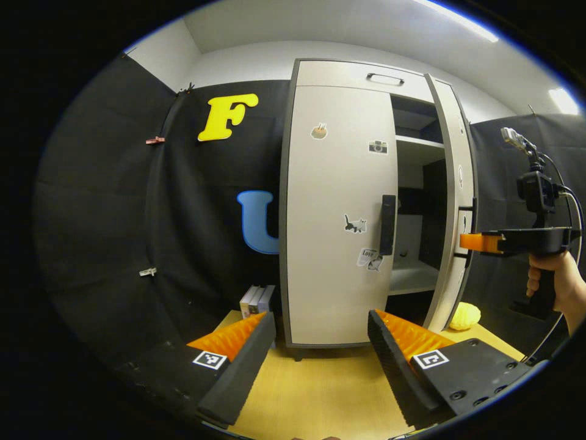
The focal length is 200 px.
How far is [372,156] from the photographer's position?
1.286 feet

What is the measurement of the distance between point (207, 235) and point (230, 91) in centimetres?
83.2

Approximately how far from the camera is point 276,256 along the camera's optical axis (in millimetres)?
832

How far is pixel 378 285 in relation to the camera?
415 mm

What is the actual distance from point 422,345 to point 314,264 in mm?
364

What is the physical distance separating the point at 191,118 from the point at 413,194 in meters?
1.101

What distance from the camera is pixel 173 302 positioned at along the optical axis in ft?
2.580

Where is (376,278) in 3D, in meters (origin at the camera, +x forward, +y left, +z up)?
(0.414, -0.195, -0.159)

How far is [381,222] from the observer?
1.314ft

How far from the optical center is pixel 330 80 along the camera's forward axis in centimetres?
39.2

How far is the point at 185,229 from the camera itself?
803 mm

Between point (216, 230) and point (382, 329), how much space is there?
0.829 meters

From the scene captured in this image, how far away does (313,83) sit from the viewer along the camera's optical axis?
39.9 centimetres

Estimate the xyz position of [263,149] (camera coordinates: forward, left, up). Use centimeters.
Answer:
(81.2, 13.9, 35.3)

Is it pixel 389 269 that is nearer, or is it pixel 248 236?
pixel 389 269

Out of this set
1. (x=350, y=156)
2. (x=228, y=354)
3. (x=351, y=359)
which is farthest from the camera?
(x=351, y=359)

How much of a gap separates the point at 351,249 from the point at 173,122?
1018mm

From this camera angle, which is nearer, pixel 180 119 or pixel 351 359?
pixel 351 359

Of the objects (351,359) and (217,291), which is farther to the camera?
(217,291)

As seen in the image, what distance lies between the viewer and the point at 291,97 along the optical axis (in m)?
0.409

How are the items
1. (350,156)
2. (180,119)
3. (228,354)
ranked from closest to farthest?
(228,354)
(350,156)
(180,119)

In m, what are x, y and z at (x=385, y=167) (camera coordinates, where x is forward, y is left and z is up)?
(0.389, -0.205, 0.137)

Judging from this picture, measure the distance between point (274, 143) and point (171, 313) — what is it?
3.581 feet
